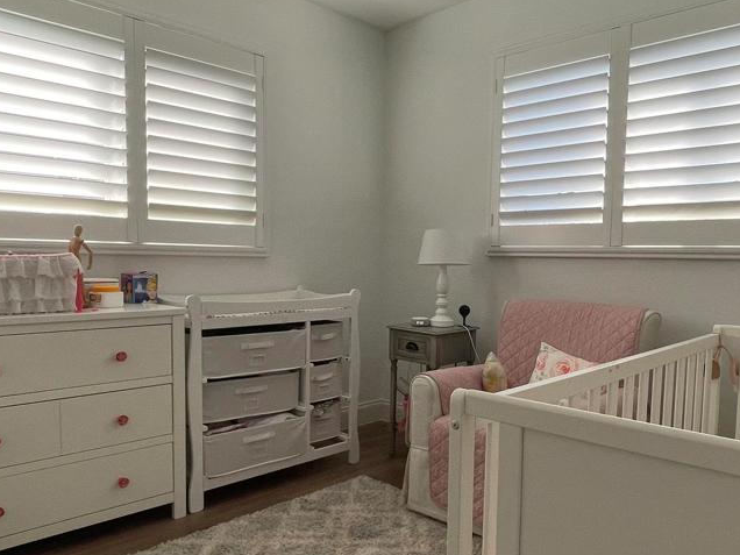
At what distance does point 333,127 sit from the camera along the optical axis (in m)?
3.57

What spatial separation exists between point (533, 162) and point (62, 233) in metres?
2.21

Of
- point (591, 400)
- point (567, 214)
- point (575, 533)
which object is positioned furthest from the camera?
point (567, 214)

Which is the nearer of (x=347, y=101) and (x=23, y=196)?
(x=23, y=196)

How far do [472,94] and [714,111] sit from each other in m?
1.30

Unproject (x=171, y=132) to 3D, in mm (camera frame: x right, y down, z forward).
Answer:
(-940, -690, 2883)

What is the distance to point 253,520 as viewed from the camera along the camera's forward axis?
2.33 meters

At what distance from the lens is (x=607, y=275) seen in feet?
8.84

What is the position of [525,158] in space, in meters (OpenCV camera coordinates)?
(0.82, -0.61, 2.99)

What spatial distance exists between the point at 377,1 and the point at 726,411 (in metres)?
2.78

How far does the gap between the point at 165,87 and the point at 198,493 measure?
1873mm

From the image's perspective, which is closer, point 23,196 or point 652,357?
point 652,357

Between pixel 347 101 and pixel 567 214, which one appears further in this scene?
pixel 347 101

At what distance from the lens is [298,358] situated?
276 centimetres

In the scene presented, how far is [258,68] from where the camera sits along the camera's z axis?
3187 millimetres

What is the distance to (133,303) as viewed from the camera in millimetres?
2562

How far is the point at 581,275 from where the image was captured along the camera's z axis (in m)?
2.79

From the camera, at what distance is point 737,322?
7.63 feet

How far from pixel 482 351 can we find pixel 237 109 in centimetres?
186

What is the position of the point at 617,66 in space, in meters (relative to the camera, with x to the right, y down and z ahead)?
(1.14, -0.95, 2.63)

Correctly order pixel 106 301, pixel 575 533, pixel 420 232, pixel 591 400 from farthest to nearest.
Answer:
1. pixel 420 232
2. pixel 106 301
3. pixel 591 400
4. pixel 575 533

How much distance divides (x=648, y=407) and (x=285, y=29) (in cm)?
279

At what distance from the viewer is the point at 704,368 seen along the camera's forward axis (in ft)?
5.54
